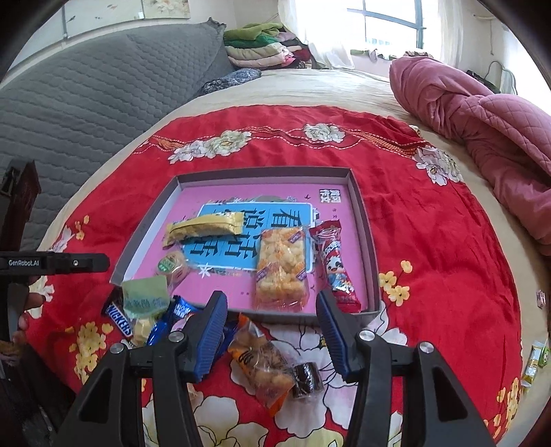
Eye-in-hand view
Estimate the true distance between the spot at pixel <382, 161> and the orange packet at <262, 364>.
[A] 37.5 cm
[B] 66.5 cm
[A]
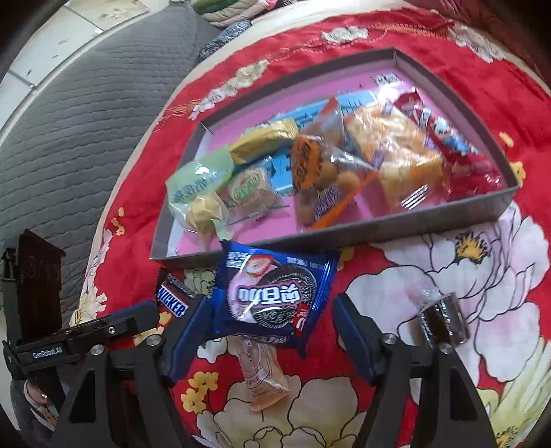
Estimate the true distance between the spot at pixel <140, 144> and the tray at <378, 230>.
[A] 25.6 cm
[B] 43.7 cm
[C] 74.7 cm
[C]
